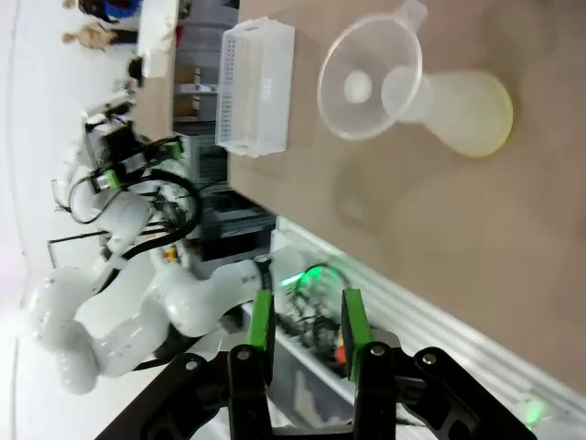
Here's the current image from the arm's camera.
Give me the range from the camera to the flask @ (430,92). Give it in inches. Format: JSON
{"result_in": 9.7}
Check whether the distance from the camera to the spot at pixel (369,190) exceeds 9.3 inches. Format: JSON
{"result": true}
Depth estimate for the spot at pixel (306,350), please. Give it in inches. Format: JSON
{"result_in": 36.3}
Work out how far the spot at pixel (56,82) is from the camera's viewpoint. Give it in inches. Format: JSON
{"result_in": 132.4}
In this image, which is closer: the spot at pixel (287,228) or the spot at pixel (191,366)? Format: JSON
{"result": "spot at pixel (191,366)"}
